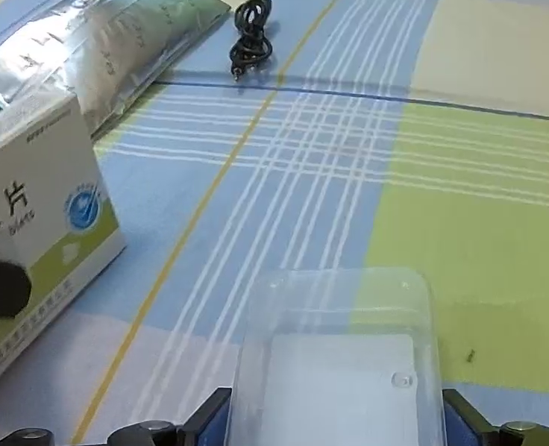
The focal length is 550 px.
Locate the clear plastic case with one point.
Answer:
(338, 408)

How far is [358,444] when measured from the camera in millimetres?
116

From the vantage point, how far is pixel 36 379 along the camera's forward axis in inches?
7.30

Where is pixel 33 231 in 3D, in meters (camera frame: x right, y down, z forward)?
(-0.085, 0.002, 0.183)

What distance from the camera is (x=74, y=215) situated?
198 mm

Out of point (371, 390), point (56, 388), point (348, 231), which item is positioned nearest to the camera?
point (371, 390)

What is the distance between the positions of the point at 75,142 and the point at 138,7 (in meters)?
0.178

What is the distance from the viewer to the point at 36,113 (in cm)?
17.6

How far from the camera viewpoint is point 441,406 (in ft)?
0.391

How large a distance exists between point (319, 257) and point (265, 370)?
8.7 centimetres

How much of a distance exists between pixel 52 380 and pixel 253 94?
19.6 centimetres

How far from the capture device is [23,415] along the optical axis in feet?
0.572

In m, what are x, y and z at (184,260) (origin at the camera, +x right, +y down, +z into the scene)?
(-0.036, 0.015, 0.224)

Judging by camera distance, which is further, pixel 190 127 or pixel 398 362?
pixel 190 127

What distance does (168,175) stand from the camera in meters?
0.267

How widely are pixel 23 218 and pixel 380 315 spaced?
0.123 meters

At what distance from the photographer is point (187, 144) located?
285 mm

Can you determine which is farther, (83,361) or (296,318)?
(83,361)
